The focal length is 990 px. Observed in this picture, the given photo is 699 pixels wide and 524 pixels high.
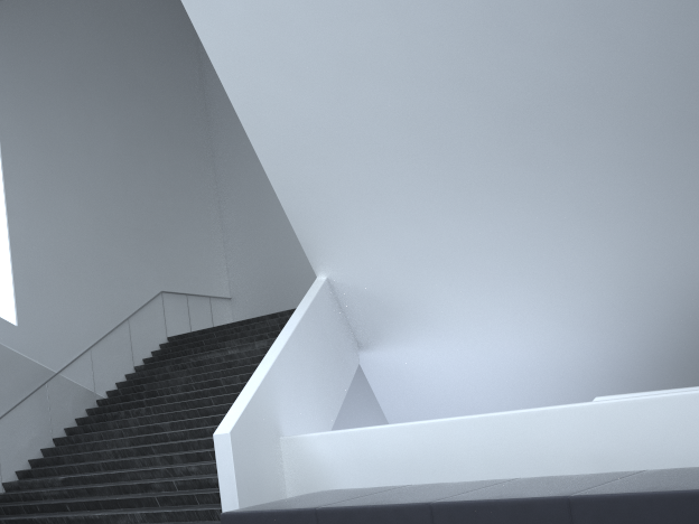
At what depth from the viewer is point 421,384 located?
19351mm

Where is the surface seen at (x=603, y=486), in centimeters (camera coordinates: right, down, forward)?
(182, 162, 725)

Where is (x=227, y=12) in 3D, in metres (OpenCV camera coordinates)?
(-1.62, -3.31, 13.22)

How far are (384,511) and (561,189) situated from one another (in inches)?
255

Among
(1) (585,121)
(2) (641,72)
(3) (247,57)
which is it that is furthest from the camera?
(3) (247,57)

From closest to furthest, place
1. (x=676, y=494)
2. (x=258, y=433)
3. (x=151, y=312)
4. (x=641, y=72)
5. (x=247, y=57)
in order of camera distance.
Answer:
(x=676, y=494) < (x=641, y=72) < (x=258, y=433) < (x=247, y=57) < (x=151, y=312)

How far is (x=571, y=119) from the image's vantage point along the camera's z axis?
12026mm

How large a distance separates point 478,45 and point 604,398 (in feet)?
15.6

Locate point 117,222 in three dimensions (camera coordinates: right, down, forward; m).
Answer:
(-5.25, -0.90, 22.17)

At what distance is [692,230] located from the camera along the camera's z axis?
12617 millimetres

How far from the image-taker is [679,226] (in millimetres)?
12672

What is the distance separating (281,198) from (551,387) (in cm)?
565

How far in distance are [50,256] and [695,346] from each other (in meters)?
12.2

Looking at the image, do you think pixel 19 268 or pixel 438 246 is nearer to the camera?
pixel 438 246

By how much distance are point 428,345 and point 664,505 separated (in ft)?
37.7

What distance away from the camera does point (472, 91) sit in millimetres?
12378

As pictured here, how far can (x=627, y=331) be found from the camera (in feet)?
49.0

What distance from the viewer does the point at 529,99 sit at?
39.6ft

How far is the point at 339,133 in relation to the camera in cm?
1422

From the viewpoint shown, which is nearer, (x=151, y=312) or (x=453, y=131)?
(x=453, y=131)

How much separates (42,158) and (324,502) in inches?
534

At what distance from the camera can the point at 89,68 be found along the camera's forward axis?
2227 centimetres

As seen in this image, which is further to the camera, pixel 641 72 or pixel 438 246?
pixel 438 246
